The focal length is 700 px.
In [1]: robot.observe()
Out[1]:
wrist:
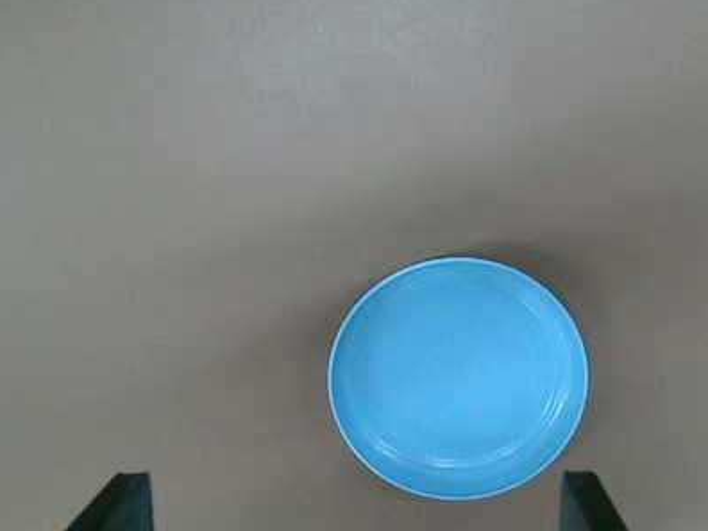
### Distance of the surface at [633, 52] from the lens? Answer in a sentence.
The range from the camera to the surface at [633, 52] is 483 mm.

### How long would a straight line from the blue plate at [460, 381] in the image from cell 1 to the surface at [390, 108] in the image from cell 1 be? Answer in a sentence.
The surface at [390, 108] in the image from cell 1 lies at a distance from the blue plate at [460, 381] in the image from cell 1 of about 218 mm.

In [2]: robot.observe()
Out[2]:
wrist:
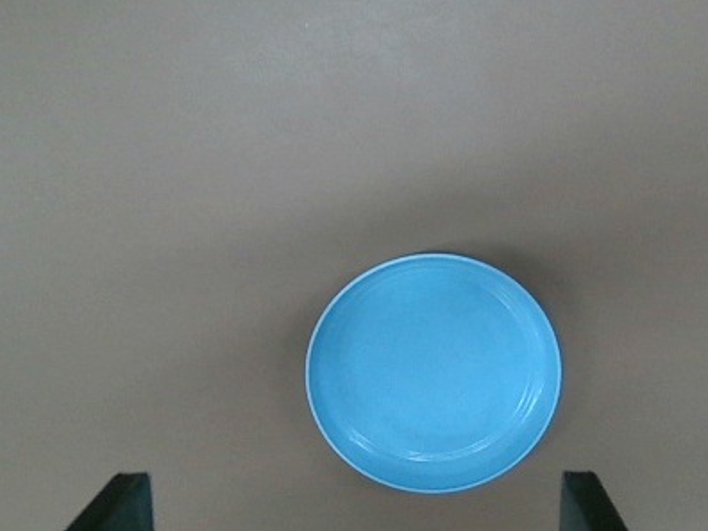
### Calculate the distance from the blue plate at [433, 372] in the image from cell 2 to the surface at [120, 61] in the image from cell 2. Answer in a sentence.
A straight line from the blue plate at [433, 372] in the image from cell 2 to the surface at [120, 61] in the image from cell 2 would be 337 mm long.

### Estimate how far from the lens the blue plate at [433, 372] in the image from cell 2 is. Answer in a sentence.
The depth at the blue plate at [433, 372] in the image from cell 2 is 555 mm.

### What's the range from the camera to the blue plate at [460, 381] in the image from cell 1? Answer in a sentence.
The distance from the camera to the blue plate at [460, 381] in the image from cell 1 is 545 mm.

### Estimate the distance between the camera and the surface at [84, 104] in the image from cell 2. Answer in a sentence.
The camera is separated from the surface at [84, 104] in the image from cell 2 by 528 mm.

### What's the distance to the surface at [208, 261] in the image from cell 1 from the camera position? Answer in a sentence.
The depth of the surface at [208, 261] in the image from cell 1 is 544 mm.

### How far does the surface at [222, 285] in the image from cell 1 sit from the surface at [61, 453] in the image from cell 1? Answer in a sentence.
The direct distance between the surface at [61, 453] in the image from cell 1 and the surface at [222, 285] in the image from cell 1 works out to 200 mm.

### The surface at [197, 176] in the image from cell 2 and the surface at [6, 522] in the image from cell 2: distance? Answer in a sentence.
A straight line from the surface at [197, 176] in the image from cell 2 to the surface at [6, 522] in the image from cell 2 would be 344 mm long.

